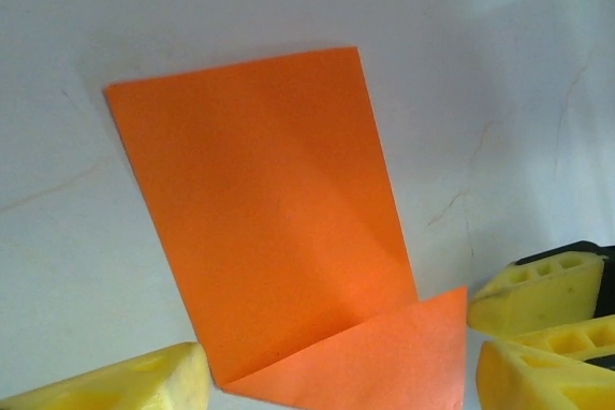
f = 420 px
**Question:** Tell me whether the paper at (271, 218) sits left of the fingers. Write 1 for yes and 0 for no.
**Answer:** 1

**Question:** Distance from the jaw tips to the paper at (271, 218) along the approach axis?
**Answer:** That'd be 6.2 centimetres.

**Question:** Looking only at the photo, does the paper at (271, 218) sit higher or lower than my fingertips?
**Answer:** The paper at (271, 218) is higher in the photo.

